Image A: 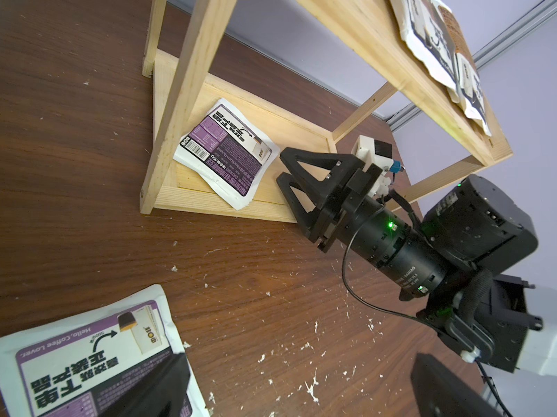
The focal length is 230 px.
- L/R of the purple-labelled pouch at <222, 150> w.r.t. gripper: left
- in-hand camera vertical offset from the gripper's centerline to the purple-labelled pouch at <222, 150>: 3.6 cm up
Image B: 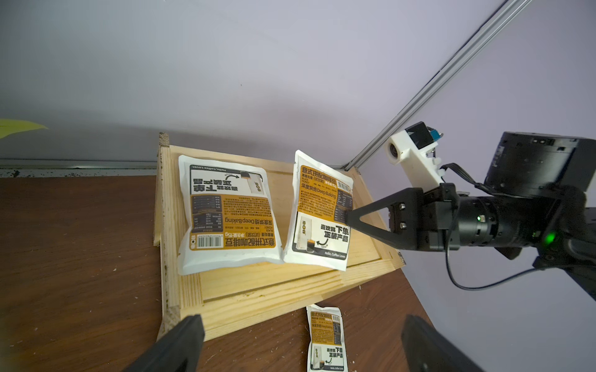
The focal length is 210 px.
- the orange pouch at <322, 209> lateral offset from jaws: 2.9 cm right
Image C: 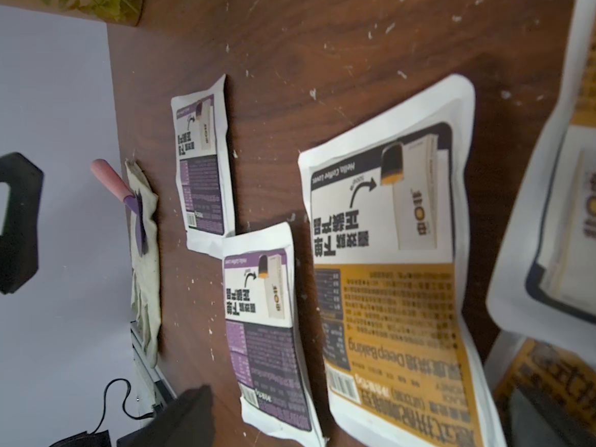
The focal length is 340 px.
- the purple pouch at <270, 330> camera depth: 20.0 cm
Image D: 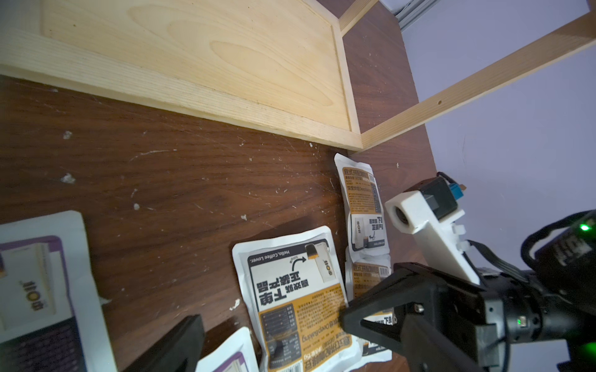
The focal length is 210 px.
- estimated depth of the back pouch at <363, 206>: 25.5 cm
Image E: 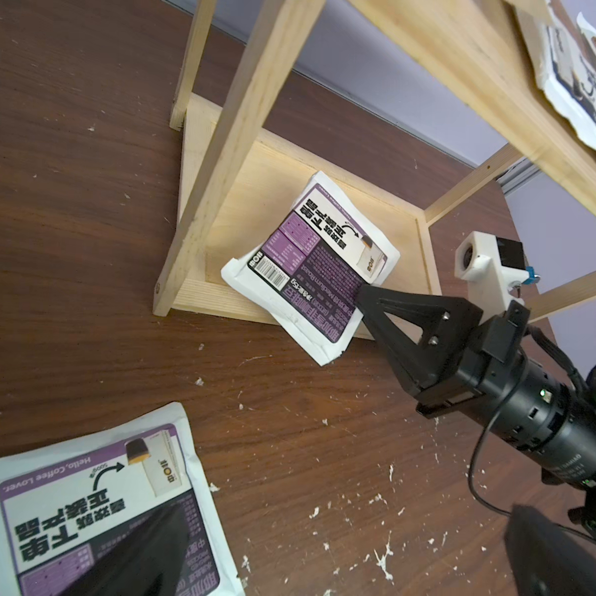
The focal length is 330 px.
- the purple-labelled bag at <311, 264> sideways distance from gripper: 1.9 cm left
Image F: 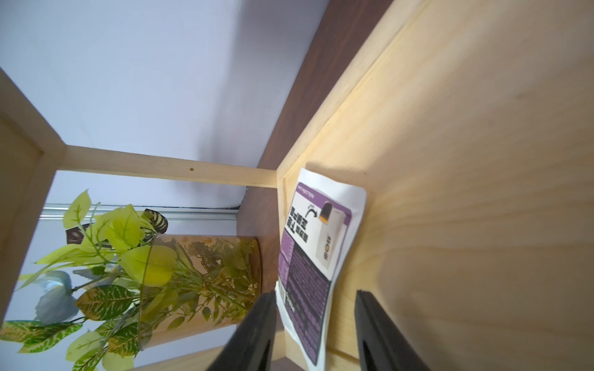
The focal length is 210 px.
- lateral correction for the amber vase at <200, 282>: left
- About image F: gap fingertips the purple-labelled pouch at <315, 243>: 4.9 cm
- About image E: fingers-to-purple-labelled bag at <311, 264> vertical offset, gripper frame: 1.3 cm up
